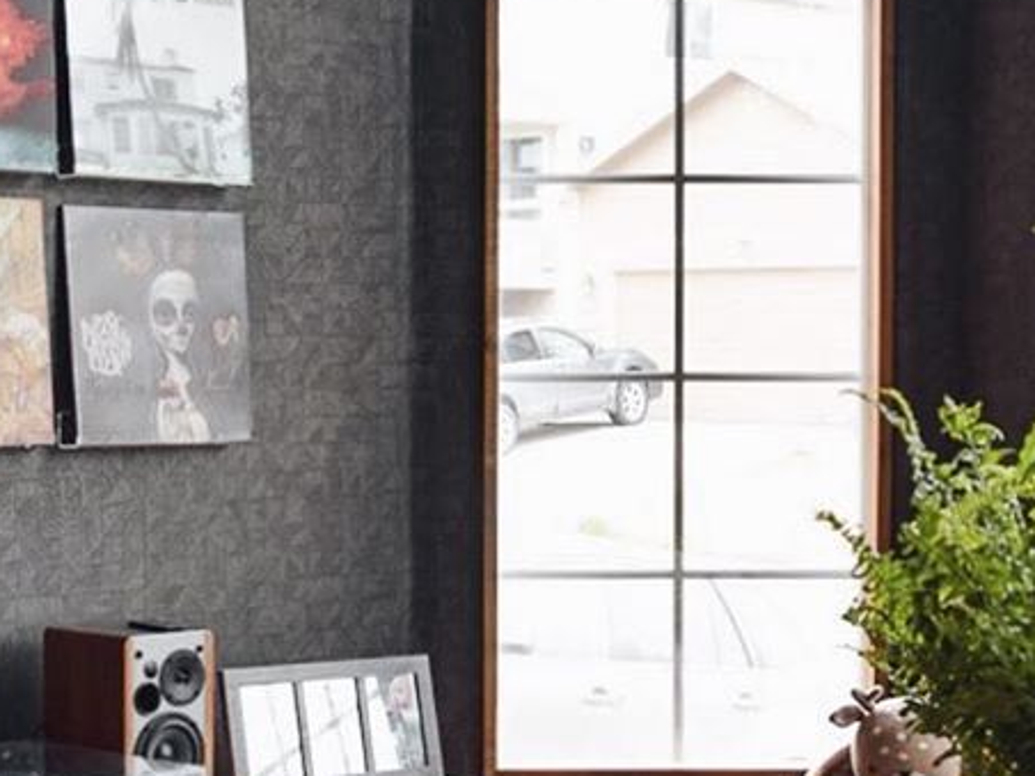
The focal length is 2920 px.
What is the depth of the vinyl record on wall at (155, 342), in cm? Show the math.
Endpoints: (152, 206), (152, 448)
Real span ≈ 37.3 cm
Apparent span = 448 - 206 = 242 px
Distance = focal length · real span / apparent span = 2920 · 37.3 / 242 = 450.1 cm
